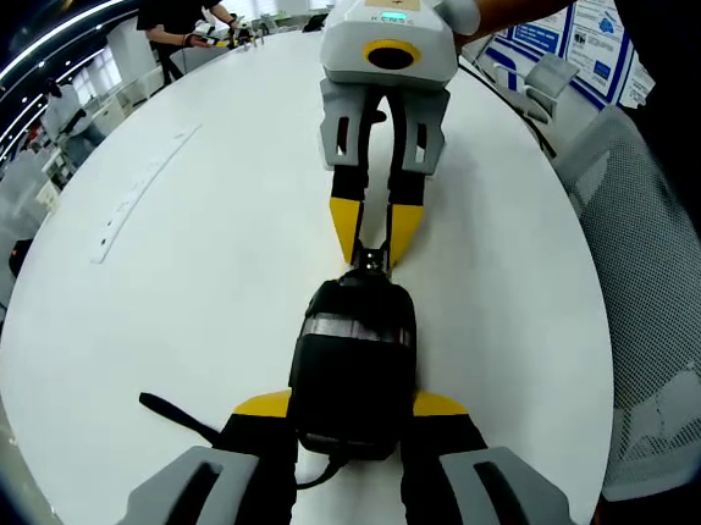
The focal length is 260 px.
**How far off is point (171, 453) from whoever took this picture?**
around 4.9 inches

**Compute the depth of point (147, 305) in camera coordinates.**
around 7.6 inches

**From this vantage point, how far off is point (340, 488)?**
around 4.7 inches

